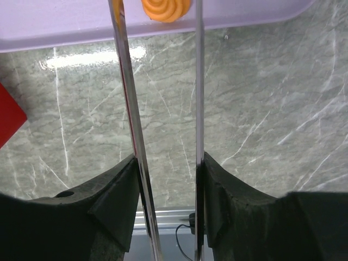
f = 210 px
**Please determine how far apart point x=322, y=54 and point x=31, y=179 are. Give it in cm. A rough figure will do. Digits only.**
42

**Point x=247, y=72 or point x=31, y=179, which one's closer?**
point x=247, y=72

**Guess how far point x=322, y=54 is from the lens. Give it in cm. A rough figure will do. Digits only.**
20

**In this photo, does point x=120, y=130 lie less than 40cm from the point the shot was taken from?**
yes

